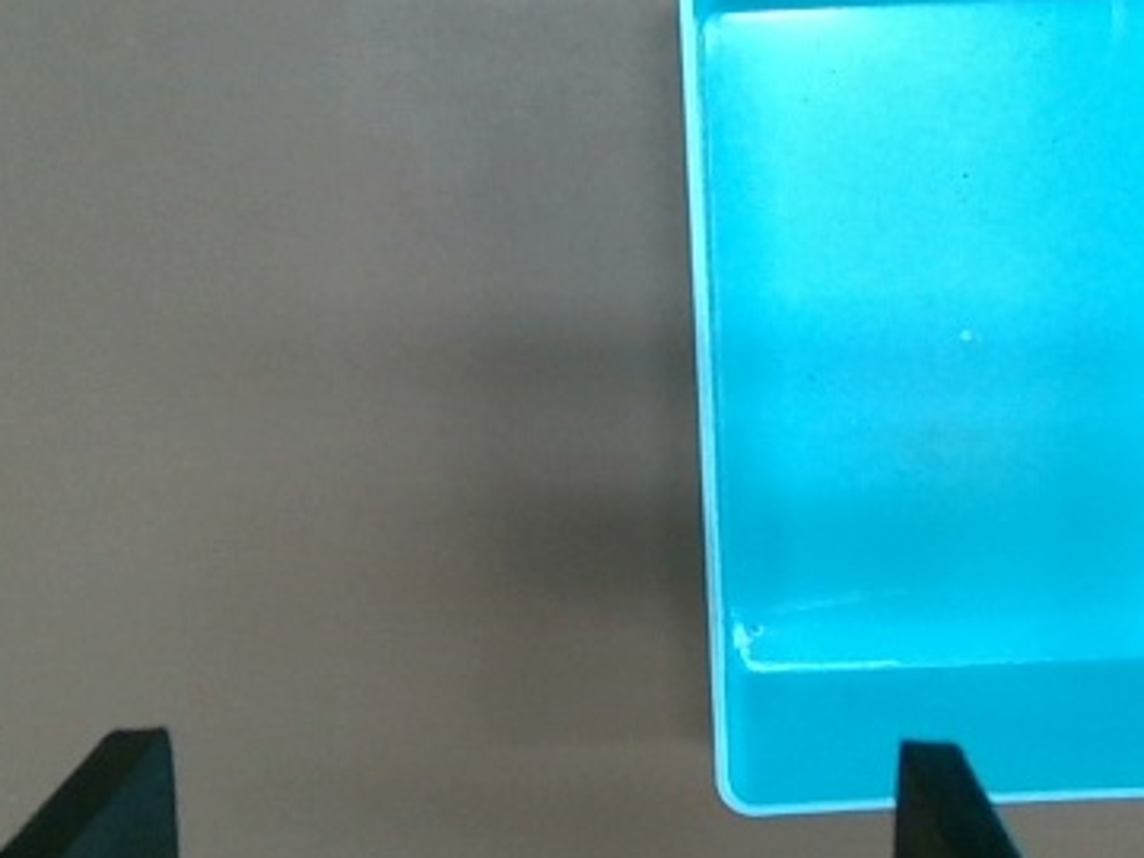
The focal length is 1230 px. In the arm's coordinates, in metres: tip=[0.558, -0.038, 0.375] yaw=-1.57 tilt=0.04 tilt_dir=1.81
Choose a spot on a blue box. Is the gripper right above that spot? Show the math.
Blue box: at (1040, 189)
Going straight down, the gripper lands at: (626, 352)
Offset right in the picture ~ 0.177 m
Offset up in the picture ~ 0.069 m
Picture right, in the arm's axes = (cos(yaw), sin(yaw)) = (cos(-1.57), sin(-1.57)) = (0.001, -1.000)
Picture up, in the arm's axes = (-sin(yaw), cos(yaw)) = (1.000, 0.001)
Move = offset right * picture right + offset up * picture up = 0.177 * (0.001, -1.000) + 0.069 * (1.000, 0.001) = (0.069, -0.177) m
Target = tip + move = (0.558, -0.038) + (0.069, -0.177) = (0.627, -0.215) m
Length of the move = sqrt(0.069**2 + (-0.177)**2) = 0.190 m
Lined up (within 0.02 m)? 0.190 >= 0.02, so no
